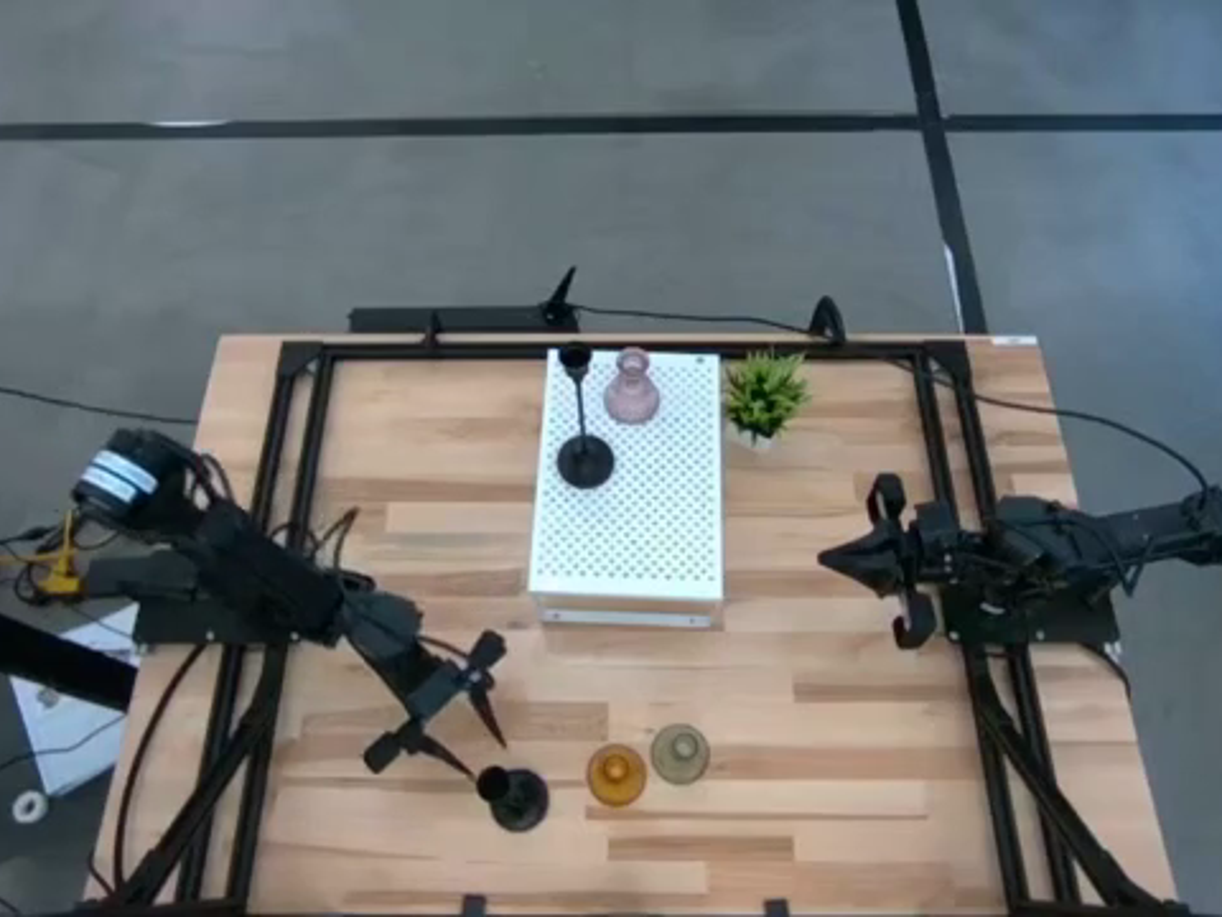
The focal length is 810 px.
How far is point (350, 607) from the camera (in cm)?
78.4
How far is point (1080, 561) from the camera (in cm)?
84.9
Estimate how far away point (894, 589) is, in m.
0.862
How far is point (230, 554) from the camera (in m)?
0.739
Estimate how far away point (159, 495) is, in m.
0.732
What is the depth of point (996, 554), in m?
0.818
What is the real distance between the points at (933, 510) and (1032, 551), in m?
0.097
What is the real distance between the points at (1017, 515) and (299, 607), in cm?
72.0
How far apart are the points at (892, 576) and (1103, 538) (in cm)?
24.0
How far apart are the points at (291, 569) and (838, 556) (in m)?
0.565
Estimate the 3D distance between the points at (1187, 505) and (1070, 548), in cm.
15.2
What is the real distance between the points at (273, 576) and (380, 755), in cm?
20.8
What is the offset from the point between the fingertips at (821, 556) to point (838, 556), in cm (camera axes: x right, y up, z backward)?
1.7, 0.1, 0.9
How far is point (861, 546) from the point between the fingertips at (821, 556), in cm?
4.4
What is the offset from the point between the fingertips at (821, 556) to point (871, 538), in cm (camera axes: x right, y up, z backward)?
5.4, 2.0, 0.5
